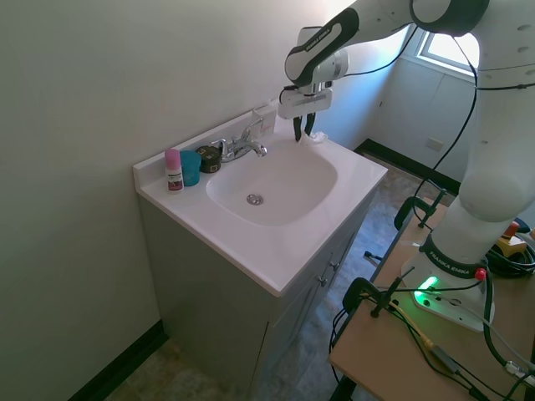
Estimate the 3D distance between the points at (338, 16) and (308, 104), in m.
0.345
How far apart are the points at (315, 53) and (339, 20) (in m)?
0.093
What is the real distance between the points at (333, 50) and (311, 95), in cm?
26.3
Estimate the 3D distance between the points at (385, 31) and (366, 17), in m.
0.051
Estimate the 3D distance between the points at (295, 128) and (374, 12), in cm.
45.8
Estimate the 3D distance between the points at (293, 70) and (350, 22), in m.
0.191
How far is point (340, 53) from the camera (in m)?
0.866
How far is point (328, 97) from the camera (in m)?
1.070
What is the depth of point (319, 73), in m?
0.852
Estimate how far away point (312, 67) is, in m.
0.807
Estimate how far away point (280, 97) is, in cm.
98.3
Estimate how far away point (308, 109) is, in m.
1.048
